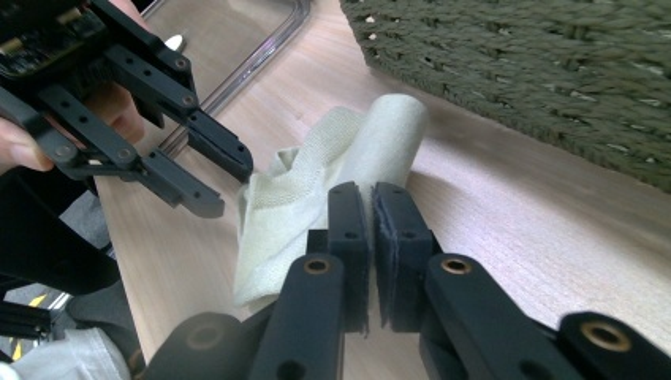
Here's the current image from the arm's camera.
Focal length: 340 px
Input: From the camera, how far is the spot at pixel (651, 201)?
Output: 0.114 meters
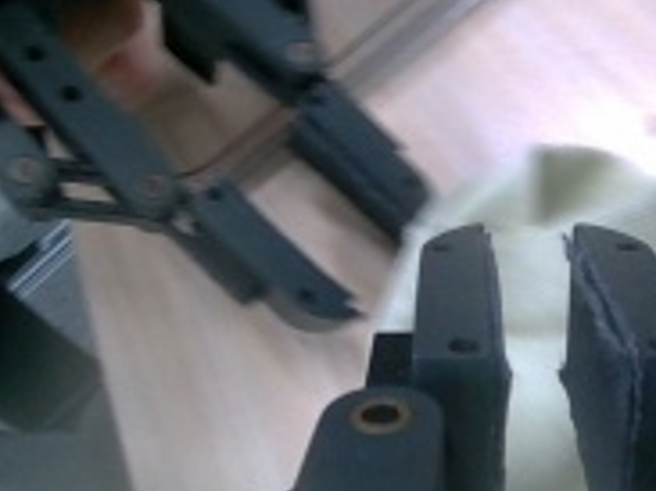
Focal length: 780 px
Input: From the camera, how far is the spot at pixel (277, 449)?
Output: 0.180 meters
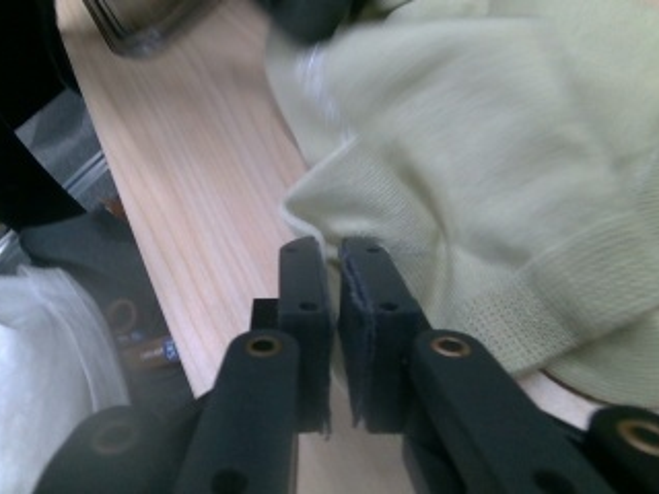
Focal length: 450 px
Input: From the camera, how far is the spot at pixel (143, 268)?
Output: 0.249 meters
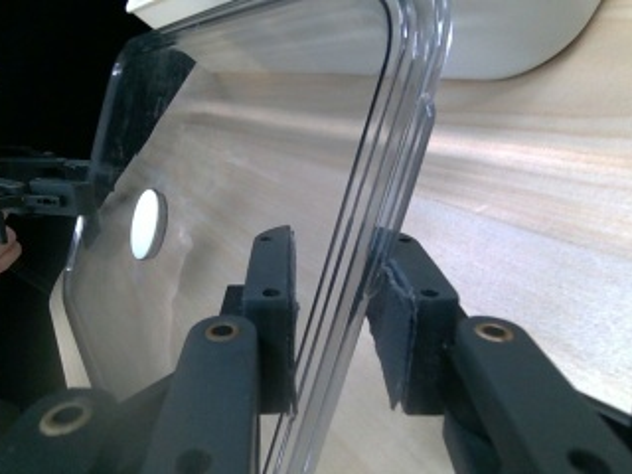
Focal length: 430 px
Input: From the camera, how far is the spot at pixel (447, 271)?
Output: 0.134 meters
